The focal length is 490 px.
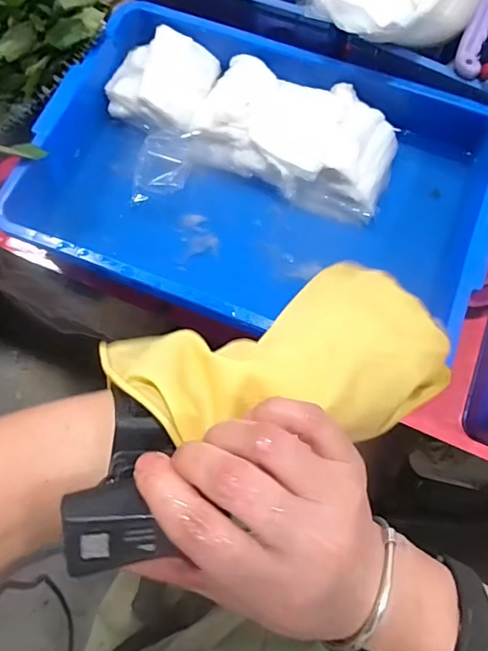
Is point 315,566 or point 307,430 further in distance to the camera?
point 307,430

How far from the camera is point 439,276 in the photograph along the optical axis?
0.656 m

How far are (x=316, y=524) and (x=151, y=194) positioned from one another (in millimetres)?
592

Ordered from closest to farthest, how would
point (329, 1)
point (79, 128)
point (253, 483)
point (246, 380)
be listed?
point (253, 483)
point (246, 380)
point (329, 1)
point (79, 128)

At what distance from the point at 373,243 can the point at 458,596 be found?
20.55 inches

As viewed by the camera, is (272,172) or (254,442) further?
(272,172)

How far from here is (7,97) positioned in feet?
2.344

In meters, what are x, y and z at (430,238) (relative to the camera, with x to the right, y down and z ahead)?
(0.263, -0.123, 0.681)

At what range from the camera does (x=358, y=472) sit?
223 millimetres

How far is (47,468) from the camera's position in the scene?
0.804ft

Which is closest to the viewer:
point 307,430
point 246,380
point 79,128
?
point 307,430

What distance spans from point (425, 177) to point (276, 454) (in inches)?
25.04

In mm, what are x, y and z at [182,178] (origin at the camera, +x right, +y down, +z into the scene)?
(-90, -215, 706)

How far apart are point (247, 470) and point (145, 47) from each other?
0.712 meters

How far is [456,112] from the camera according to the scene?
66.7 cm

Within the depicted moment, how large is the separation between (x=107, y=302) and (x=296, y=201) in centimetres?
46.3

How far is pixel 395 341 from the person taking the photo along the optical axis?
29.0 cm

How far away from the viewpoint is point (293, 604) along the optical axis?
0.190 meters

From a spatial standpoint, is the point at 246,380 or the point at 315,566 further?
the point at 246,380

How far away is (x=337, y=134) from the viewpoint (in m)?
0.648

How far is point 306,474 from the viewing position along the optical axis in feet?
0.665

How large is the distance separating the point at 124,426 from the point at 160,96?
0.577 metres

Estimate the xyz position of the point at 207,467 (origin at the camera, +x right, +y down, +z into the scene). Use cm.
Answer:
(-1.4, 5.6, 20.0)
